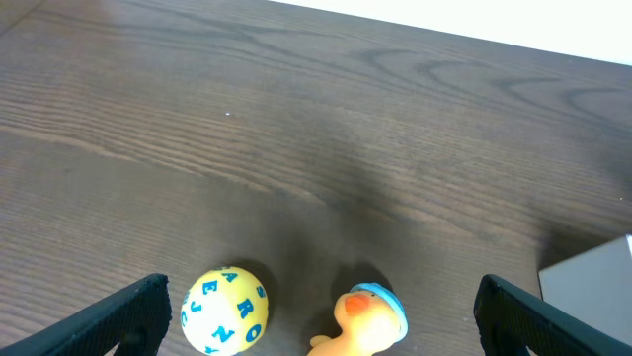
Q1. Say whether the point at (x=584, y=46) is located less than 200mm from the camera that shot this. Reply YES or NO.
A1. NO

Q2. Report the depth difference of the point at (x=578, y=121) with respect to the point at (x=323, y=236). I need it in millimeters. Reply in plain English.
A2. In this image, the point at (x=578, y=121) is behind the point at (x=323, y=236) by roughly 102mm.

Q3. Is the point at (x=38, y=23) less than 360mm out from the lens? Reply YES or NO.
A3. NO

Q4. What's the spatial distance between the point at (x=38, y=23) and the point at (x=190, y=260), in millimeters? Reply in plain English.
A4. The vector from the point at (x=38, y=23) to the point at (x=190, y=260) has a length of 468mm.

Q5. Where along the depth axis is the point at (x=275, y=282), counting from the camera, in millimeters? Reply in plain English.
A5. Along the camera's viewing axis, the point at (x=275, y=282) is 300mm out.

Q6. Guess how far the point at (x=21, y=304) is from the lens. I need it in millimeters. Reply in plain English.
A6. The point at (x=21, y=304) sits 280mm from the camera.

